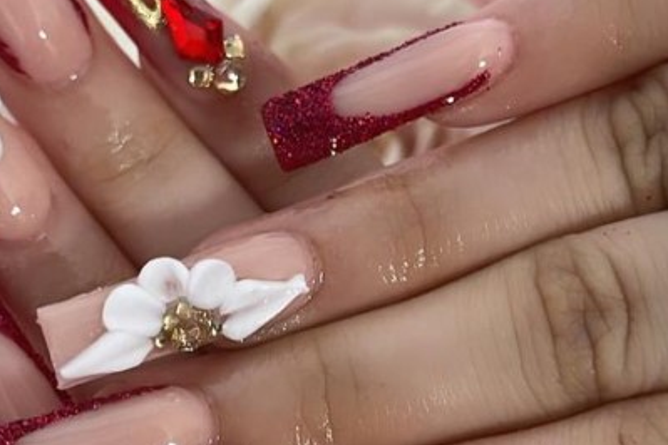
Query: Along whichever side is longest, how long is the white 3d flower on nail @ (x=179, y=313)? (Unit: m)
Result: 0.027
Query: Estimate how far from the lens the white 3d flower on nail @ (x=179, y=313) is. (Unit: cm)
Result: 22.4
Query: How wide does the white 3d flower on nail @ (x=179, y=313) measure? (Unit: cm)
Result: 1.0
